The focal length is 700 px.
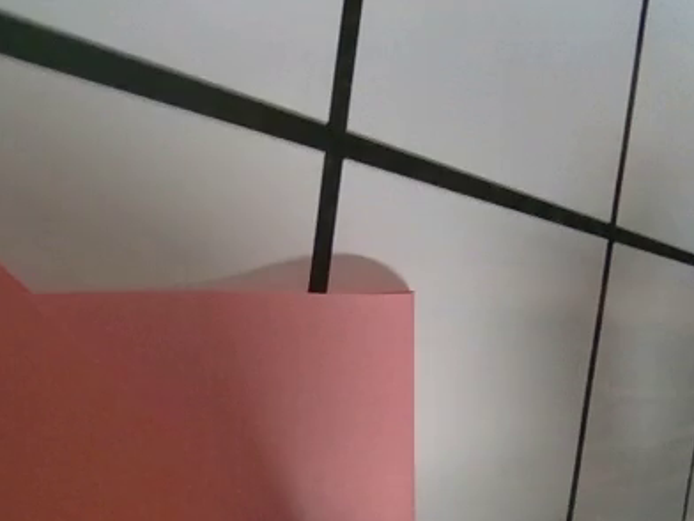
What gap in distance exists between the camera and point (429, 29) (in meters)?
0.114

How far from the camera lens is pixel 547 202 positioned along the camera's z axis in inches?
5.82

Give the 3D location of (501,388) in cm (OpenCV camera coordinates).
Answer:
(3.1, 2.6, 14.1)

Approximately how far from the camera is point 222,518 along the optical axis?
0.282 feet

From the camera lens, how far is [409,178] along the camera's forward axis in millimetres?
113

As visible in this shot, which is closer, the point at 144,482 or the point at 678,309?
the point at 144,482

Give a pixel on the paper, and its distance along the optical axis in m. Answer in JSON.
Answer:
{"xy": [174, 429], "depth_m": 0.080}

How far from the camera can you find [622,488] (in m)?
0.197

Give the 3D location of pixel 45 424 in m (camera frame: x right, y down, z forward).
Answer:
(-0.031, 0.017, 0.069)

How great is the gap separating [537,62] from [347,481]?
87 mm

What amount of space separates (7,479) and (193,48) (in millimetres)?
51

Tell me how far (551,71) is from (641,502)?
0.451 feet

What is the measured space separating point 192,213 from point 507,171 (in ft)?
0.236

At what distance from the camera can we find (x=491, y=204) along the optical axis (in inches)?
5.19

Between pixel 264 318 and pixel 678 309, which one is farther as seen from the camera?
pixel 678 309

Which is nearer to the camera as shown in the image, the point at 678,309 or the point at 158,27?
the point at 158,27

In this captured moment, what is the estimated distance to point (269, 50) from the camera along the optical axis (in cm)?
8.9

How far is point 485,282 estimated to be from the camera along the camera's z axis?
0.435 feet
